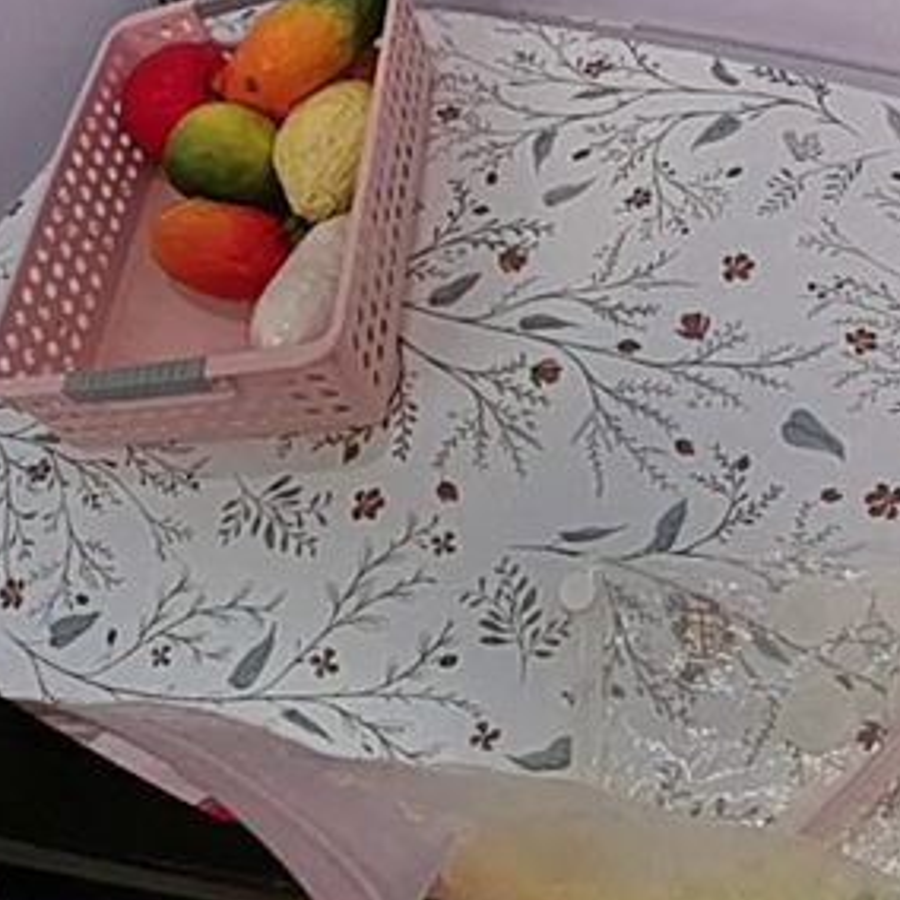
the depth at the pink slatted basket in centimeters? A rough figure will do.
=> About 61 cm
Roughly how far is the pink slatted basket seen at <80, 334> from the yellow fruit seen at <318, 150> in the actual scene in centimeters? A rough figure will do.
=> About 18 cm
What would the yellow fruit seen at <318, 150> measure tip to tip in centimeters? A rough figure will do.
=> About 7 cm
